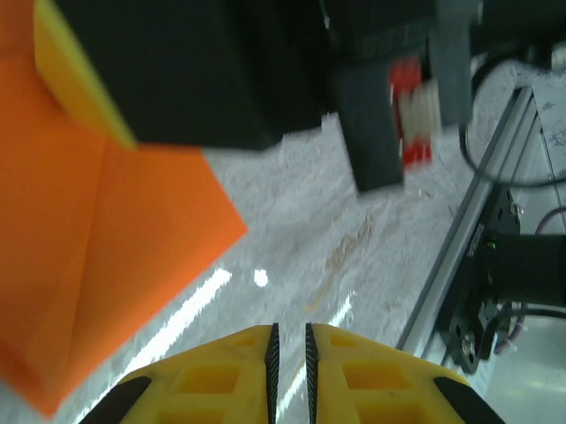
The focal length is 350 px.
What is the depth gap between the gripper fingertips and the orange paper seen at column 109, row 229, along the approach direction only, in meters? Roughly 0.036 m.
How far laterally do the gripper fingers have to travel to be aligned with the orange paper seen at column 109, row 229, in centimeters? From here, 6.3 cm to the left.
